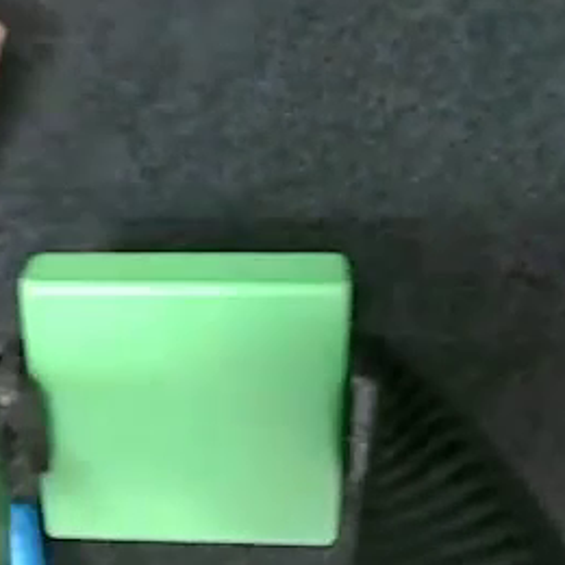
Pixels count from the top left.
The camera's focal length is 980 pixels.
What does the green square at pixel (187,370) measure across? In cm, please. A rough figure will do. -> ~4 centimeters
